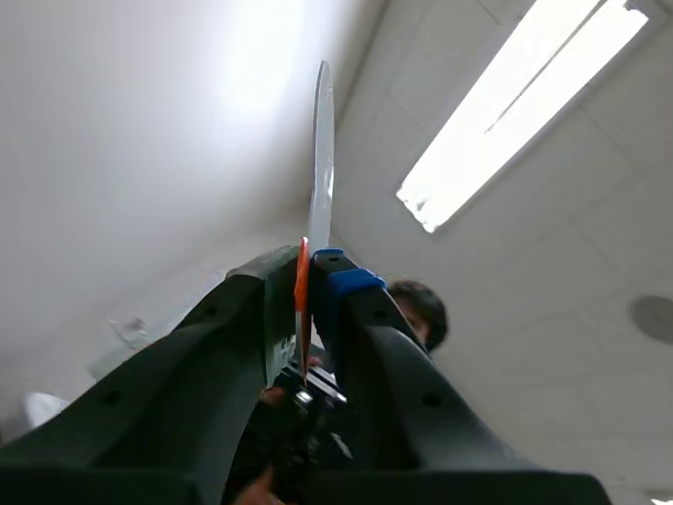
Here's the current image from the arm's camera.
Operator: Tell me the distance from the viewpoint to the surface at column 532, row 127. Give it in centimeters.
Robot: 139.2 cm or so.
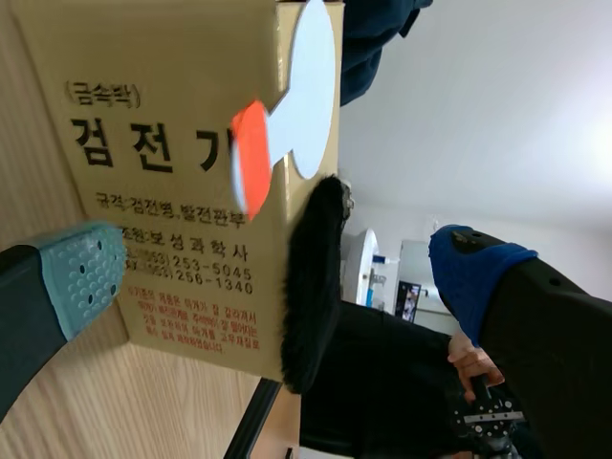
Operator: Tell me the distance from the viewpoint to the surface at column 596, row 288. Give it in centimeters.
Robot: 221.5 cm or so.
